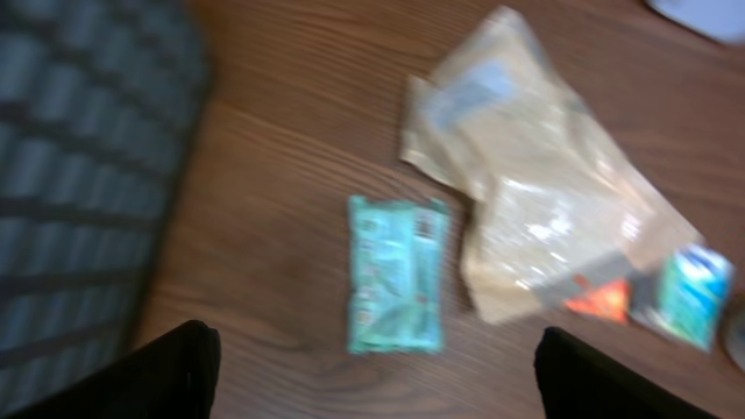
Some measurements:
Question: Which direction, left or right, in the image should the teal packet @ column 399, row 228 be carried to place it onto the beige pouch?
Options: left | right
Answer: right

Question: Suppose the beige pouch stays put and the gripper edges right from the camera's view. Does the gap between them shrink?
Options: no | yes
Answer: yes

